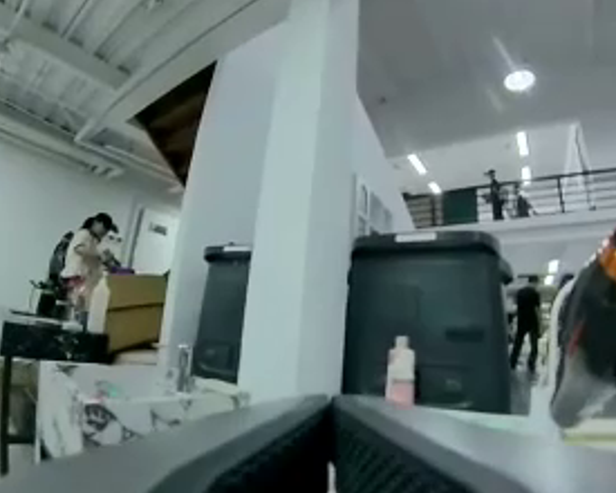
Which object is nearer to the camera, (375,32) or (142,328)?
(142,328)

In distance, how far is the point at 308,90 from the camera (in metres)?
1.126

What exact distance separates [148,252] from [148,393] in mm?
3482

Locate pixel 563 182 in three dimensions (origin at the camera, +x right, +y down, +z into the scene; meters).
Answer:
(4.895, -1.184, 5.445)

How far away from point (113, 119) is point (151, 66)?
0.964 metres

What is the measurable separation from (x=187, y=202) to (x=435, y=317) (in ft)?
4.650

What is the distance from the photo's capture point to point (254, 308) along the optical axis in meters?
1.024

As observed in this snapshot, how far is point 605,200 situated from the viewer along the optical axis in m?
4.836

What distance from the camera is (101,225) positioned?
2.814 metres

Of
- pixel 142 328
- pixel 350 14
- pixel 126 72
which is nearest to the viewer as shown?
pixel 350 14

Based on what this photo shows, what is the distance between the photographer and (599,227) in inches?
184.79

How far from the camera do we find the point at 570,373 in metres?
0.231

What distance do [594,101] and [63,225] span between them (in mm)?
8085

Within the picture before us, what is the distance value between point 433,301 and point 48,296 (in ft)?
9.878

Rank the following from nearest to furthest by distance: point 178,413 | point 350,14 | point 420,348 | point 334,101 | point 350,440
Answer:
point 350,440 → point 178,413 → point 420,348 → point 334,101 → point 350,14

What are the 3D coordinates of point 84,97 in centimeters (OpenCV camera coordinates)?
(-231.4, -150.0, 293.4)

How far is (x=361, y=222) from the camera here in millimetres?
2741

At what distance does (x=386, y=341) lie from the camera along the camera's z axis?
3.554 feet

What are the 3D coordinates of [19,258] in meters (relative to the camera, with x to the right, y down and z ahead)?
(-3.074, 0.166, 2.997)

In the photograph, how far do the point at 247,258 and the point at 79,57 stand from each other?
8.025ft

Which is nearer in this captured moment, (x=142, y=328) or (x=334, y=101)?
(x=334, y=101)

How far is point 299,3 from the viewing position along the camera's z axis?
1324 mm
